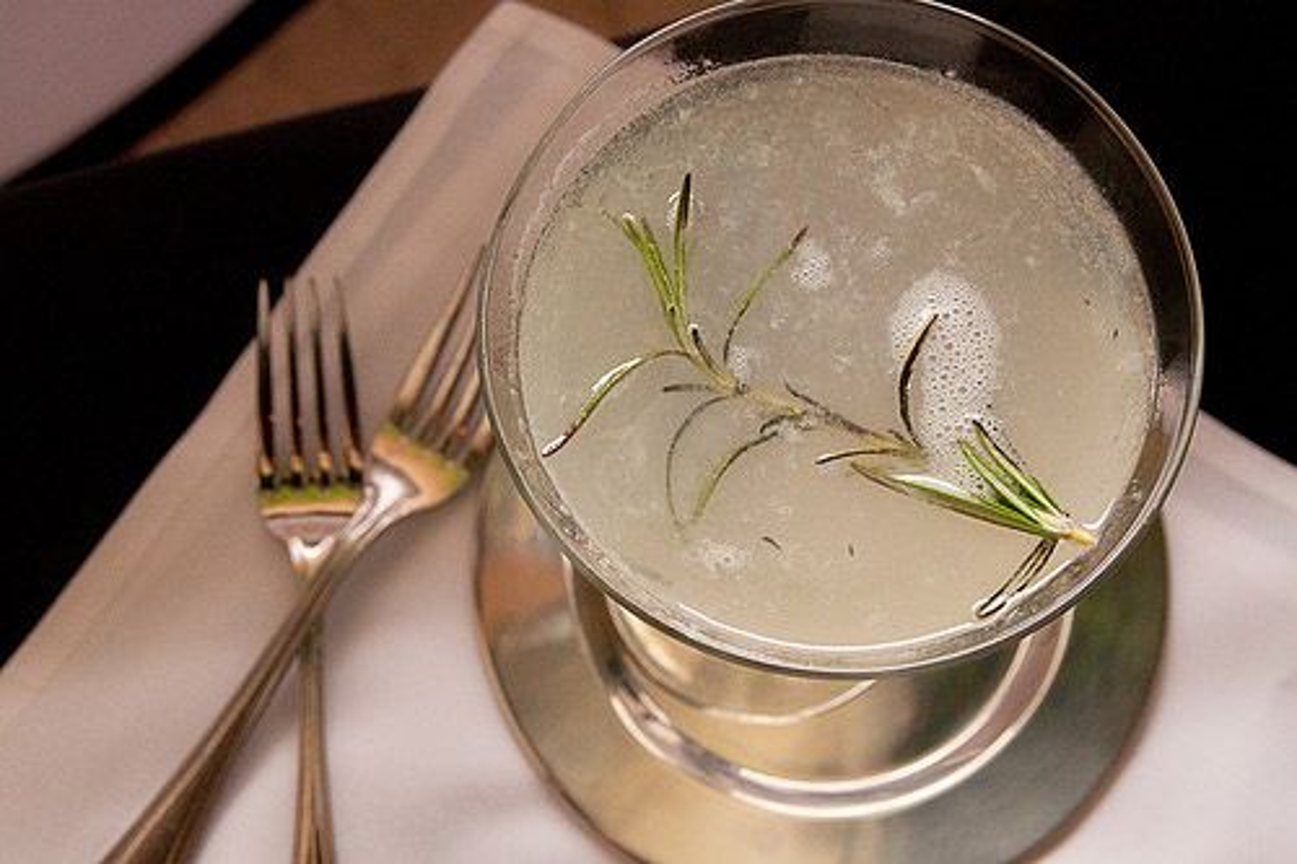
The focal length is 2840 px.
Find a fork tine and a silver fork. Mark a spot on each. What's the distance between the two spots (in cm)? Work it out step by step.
Fork tine: at (265, 393), depth: about 55.7 cm
Silver fork: at (390, 496), depth: about 55.1 cm
Offset in the image plane: about 3.2 cm
Depth offset = 55.7 - 55.1 = 0.6 cm
Straight-line distance = sqrt(offset in the image plane^2 + depth offset^2) = sqrt(3.2^2 + 0.6^2) = 3.3 cm
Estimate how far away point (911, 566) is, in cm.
49.9
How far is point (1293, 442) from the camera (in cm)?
56.5
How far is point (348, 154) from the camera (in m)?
0.578
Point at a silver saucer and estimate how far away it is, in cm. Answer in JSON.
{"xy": [810, 730], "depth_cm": 54.6}
